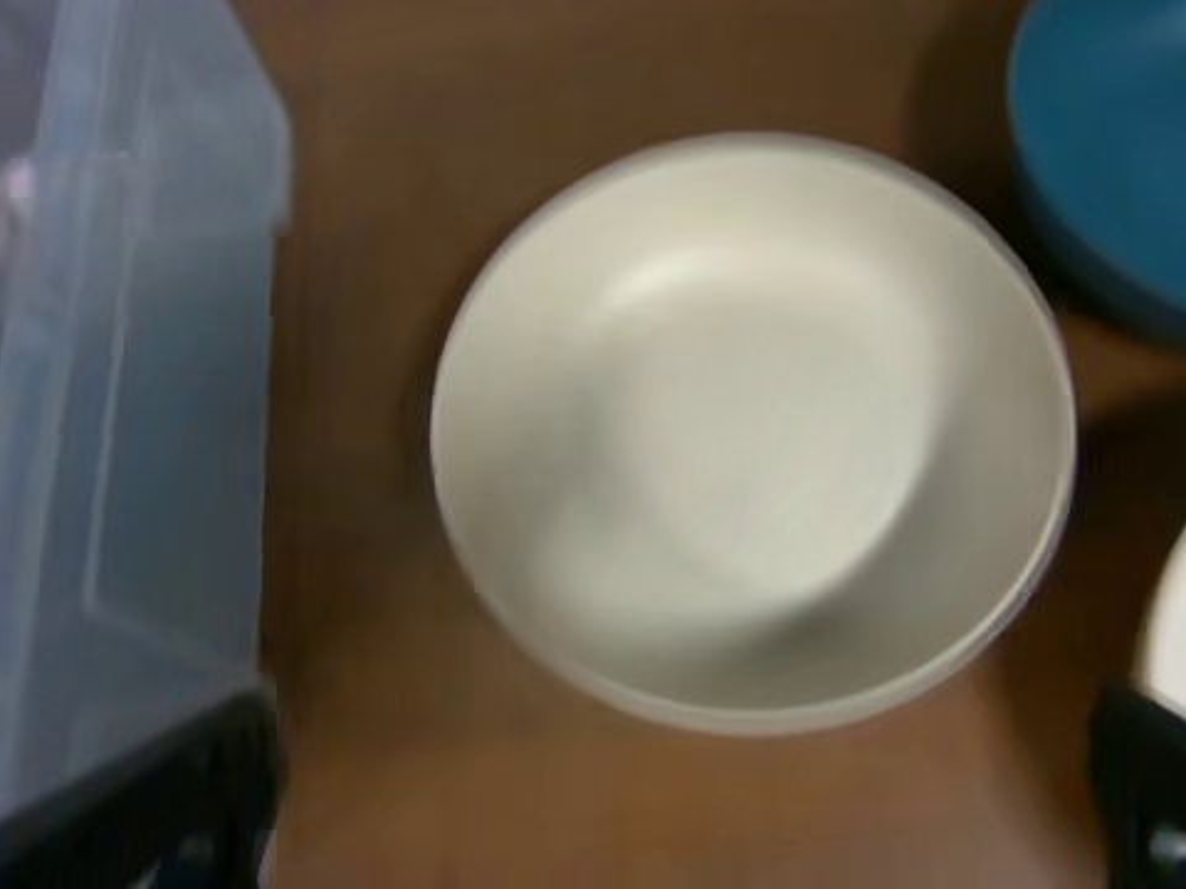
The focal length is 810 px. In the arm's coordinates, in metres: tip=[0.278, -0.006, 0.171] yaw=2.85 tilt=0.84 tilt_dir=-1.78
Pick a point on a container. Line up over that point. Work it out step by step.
Container: at (87, 127)
Going straight down, the gripper lands at: (716, 766)
Gap right in the image ≈ -0.158 m
Gap up in the image ≈ 0.153 m
Image right, in the arm's axes = (cos(yaw), sin(yaw)) = (cos(2.85), sin(2.85)) = (-0.958, 0.287)
Image up, in the arm's axes = (-sin(yaw), cos(yaw)) = (-0.287, -0.958)
Move = gap right × image right + gap up × image up = -0.158 × (-0.958, 0.287) + 0.153 × (-0.287, -0.958) = (0.107, -0.192) m
Target = tip + move = (0.278, -0.006) + (0.107, -0.192) = (0.385, -0.198) m
Distance to move = √(0.107² + (-0.192)²) = 0.220 m
Lined up to begin with (within 0.02 m)? 0.220 ≥ 0.02, so no
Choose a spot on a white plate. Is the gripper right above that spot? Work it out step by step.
White plate: at (752, 416)
Going straight down, the gripper lands at: (716, 766)
Gap right in the image ≈ 0.016 m
Gap up in the image ≈ 0.124 m
Image right, in the arm's axes = (cos(yaw), sin(yaw)) = (cos(2.85), sin(2.85)) = (-0.958, 0.287)
Image up, in the arm's axes = (-sin(yaw), cos(yaw)) = (-0.287, -0.958)
Move = gap right × image right + gap up × image up = 0.016 × (-0.958, 0.287) + 0.124 × (-0.287, -0.958) = (-0.051, -0.114) m
Target = tip + move = (0.278, -0.006) + (-0.051, -0.114) = (0.227, -0.120) m
Distance to move = √((-0.051)² + (-0.114)²) = 0.125 m
Lined up (within 0.02 m)? 0.125 ≥ 0.02, so no
